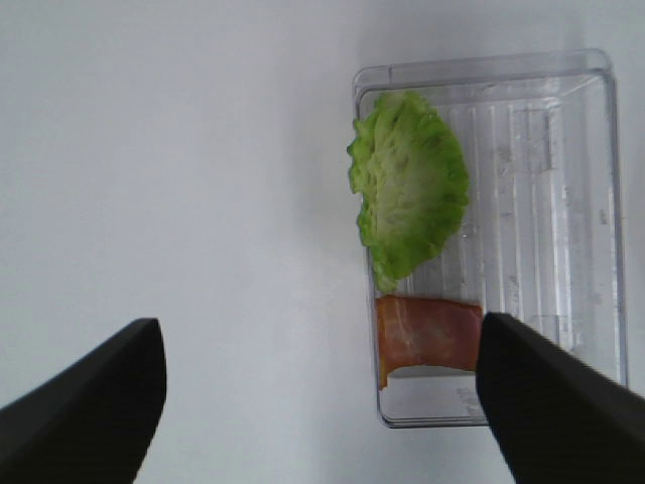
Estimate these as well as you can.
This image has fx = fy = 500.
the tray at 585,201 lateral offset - 166 mm right.
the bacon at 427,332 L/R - Right.
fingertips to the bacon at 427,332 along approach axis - 166 mm.
